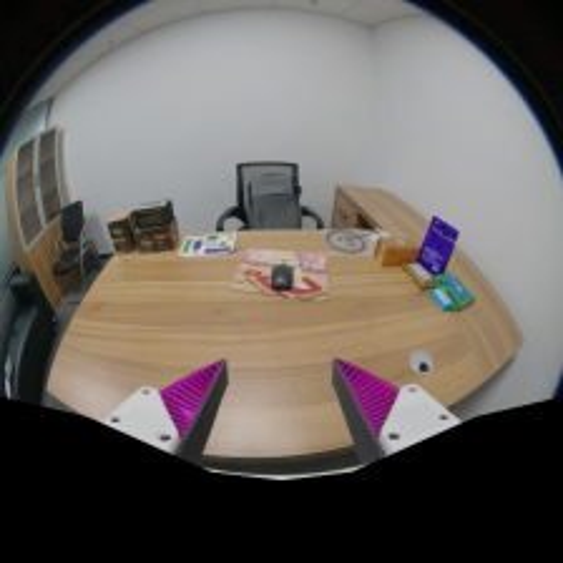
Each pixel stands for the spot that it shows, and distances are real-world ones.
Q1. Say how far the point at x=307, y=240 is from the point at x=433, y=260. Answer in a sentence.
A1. Going straight from the point at x=307, y=240 to the point at x=433, y=260 covers 1.5ft.

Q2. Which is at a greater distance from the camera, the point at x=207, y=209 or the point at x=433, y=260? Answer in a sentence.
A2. Between the point at x=207, y=209 and the point at x=433, y=260, the greater distance from the camera belongs to the point at x=207, y=209.

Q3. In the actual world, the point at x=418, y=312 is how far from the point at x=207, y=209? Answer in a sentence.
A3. The real-world distance between the point at x=418, y=312 and the point at x=207, y=209 is approximately 6.0ft.

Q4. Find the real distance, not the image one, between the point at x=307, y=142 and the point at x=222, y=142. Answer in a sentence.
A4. The 3D distance between the point at x=307, y=142 and the point at x=222, y=142 comes to 2.3ft.

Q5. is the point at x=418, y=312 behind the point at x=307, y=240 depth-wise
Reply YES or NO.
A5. NO

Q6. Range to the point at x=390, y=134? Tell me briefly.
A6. The point at x=390, y=134 sits 4.3ft from the camera.

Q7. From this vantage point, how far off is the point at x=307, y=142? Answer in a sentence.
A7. From the viewpoint of this photo, the point at x=307, y=142 is 5.1ft away.

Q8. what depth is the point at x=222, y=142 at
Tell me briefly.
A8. The point at x=222, y=142 appears at a camera distance of 4.8ft.

